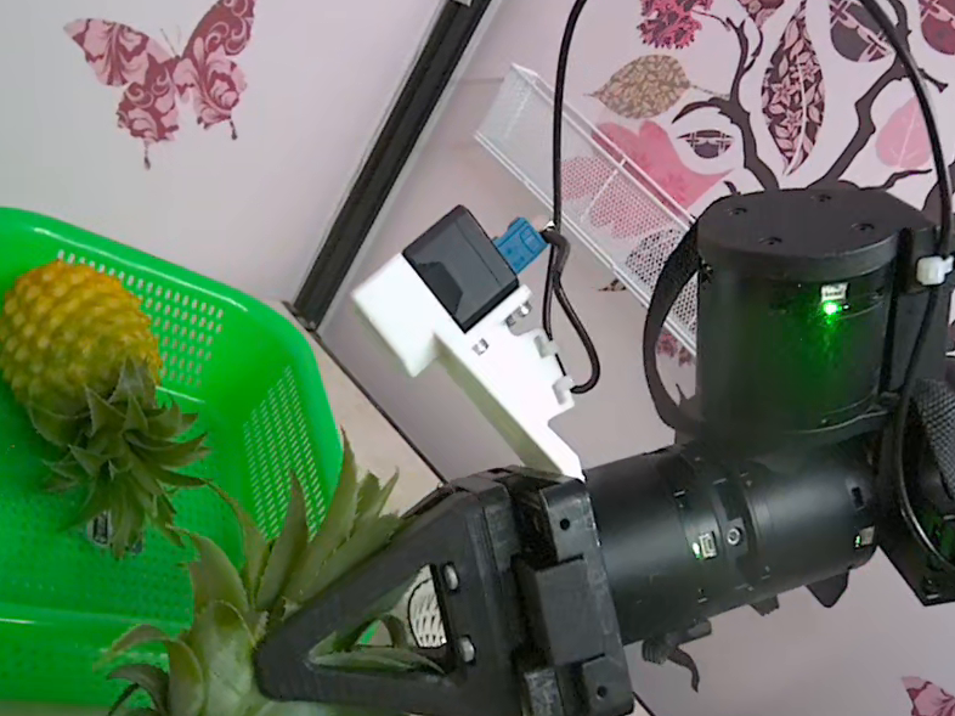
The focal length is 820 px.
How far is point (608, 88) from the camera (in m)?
0.833
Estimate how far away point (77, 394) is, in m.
0.532
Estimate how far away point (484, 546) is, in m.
0.243
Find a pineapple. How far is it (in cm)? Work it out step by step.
Position in the image: (75, 333)
Endpoints: (37, 269), (164, 533)
Apparent span = √((164 − 37)² + (533 − 269)²) = 293 px
Real span ≈ 20.4 cm
Distance from the camera = focal length × real span ÷ apparent span = 820 × 20.4 ÷ 293 = 57.1 cm
